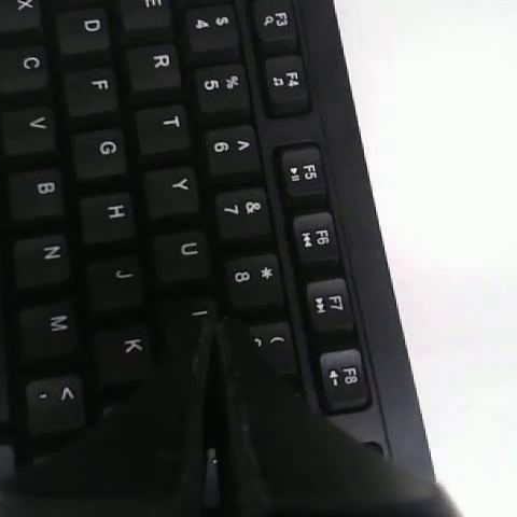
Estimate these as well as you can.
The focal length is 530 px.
Compute the depth of the keyboard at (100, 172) in camera coordinates. Reply in plain English.
The camera is 15.0 cm from the keyboard.

What would it take, sideways and vertically, for the arm to point at the keyboard? Reply in plain English.
You'd go 3.1 cm to the left and 3.8 cm up.

